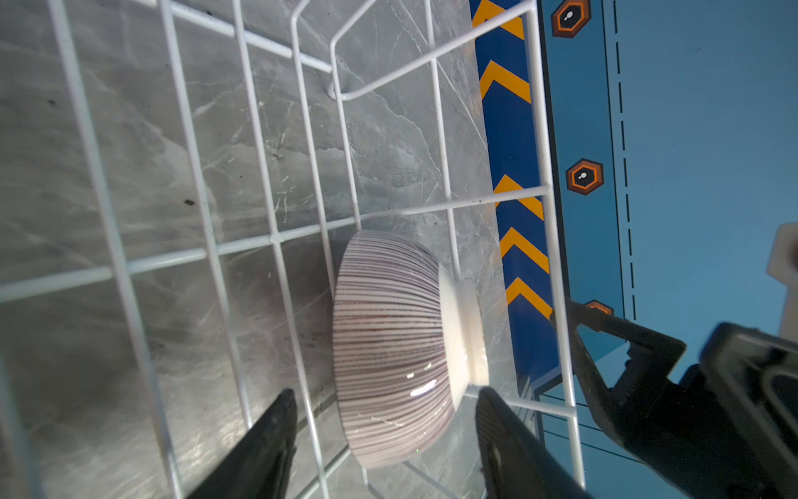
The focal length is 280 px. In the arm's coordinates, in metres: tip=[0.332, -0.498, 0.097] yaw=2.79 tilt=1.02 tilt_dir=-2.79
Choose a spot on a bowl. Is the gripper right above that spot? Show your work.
Bowl: at (389, 345)
Spot straight below the gripper: (347, 392)
Error right in the picture ≈ 0.011 m
Error up in the picture ≈ 0.016 m
Picture right, in the arm's axes = (cos(yaw), sin(yaw)) = (cos(2.79), sin(2.79)) = (-0.939, 0.344)
Picture up, in the arm's axes = (-sin(yaw), cos(yaw)) = (-0.344, -0.939)
Move = error right · picture right + error up · picture up = 0.011 · (-0.939, 0.344) + 0.016 · (-0.344, -0.939) = (-0.016, -0.011) m
New position = tip + move = (0.332, -0.498) + (-0.016, -0.011) = (0.316, -0.509) m
Distance to move = √((-0.016)² + (-0.011)²) = 0.019 m
Lined up (within 0.02 m)? 0.019 < 0.02, so yes
